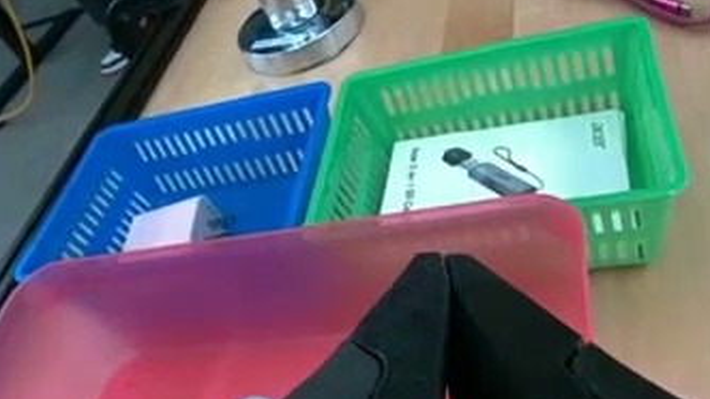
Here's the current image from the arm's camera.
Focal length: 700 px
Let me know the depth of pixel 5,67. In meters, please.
Around 3.317 m.
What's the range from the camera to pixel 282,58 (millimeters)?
Roughly 493 mm from the viewpoint.
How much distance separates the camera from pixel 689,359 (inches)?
That's 10.0 in.
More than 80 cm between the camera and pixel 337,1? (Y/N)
N
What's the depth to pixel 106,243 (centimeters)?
That's 39.3 cm.
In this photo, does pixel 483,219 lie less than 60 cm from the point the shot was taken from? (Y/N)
Y
